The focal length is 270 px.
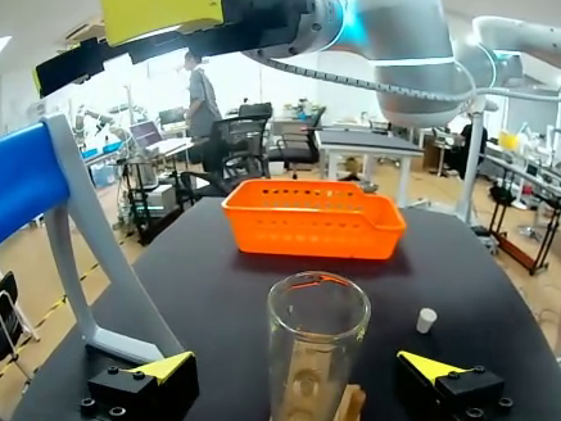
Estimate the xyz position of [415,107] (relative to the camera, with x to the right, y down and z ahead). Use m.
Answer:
(0.137, -0.114, 0.248)

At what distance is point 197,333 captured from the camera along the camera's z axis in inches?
11.64

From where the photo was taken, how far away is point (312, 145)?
252.2cm

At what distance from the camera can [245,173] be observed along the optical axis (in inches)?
74.53

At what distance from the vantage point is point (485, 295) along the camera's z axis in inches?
12.73

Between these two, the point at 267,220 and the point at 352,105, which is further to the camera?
the point at 352,105

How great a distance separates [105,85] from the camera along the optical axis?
421.9cm

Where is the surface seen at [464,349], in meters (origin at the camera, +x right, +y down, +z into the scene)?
(0.221, 0.158, 0.240)

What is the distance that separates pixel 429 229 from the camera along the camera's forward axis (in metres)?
0.532

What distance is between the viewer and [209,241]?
1.646 feet

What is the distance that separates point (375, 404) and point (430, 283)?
23.2 centimetres

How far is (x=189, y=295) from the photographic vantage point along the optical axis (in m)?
0.361

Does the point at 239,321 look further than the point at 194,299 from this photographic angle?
No

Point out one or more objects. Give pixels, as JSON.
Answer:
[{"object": "clear test tube", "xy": [313, 374]}]

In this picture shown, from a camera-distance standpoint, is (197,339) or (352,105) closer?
(197,339)

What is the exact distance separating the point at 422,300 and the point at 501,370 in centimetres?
15.4

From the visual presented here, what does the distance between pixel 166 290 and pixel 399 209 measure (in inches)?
21.47

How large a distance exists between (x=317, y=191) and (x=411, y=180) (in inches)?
143.88
